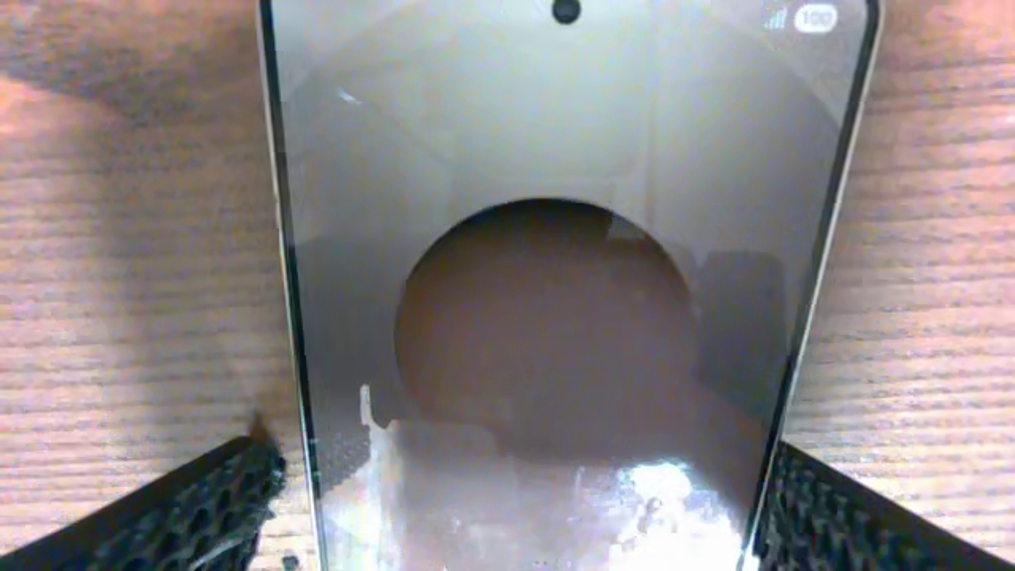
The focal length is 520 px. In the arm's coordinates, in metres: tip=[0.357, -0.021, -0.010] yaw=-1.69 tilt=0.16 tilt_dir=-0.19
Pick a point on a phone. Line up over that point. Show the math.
Phone: pixel (562, 160)
Spot straight below the gripper: (506, 468)
Error right in the picture ≈ 0.007 m
Error up in the picture ≈ 0.056 m
Picture right, in the arm's axes = (cos(yaw), sin(yaw)) = (cos(-1.69), sin(-1.69)) = (-0.119, -0.993)
Picture up, in the arm's axes = (-sin(yaw), cos(yaw)) = (0.993, -0.119)
Move = error right × picture right + error up × picture up = 0.007 × (-0.119, -0.993) + 0.056 × (0.993, -0.119) = (0.055, -0.014) m
Goal = tip + move = (0.357, -0.021) + (0.055, -0.014) = (0.412, -0.035) m
Distance to move = √(0.055² + (-0.014)²) = 0.057 m
Lined up to begin with (within 0.02 m)? 0.057 ≥ 0.02, so no
